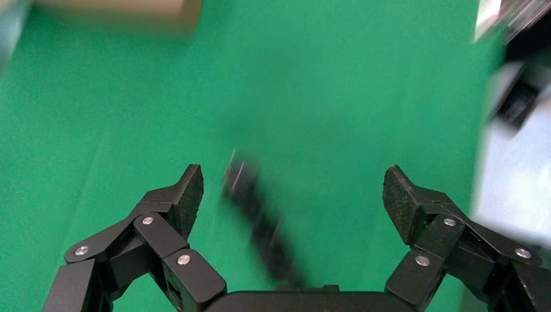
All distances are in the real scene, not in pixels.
The direct distance between point (424, 79) and point (166, 153) works out to 30.9 centimeters.
Point (85, 64) lies at roughly 33.4 centimeters from the camera.
Measured from the camera, point (236, 133) is 32.4 centimeters away.
The camera is separated from point (166, 153) by 32.3 centimeters.
From the look of it, point (424, 79) is 32.5 centimeters from the camera.
The distance from the camera to point (29, 161) is 32.4 centimeters.
